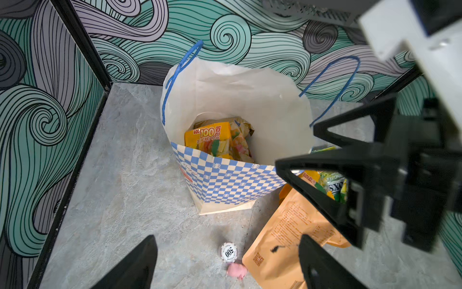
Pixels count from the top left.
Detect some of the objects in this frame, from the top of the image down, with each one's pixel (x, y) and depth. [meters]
1. blue checkered paper bag: [195, 89]; 0.404 m
2. yellow snack packet: [214, 139]; 0.451 m
3. white round bottle cap: [229, 252]; 0.361 m

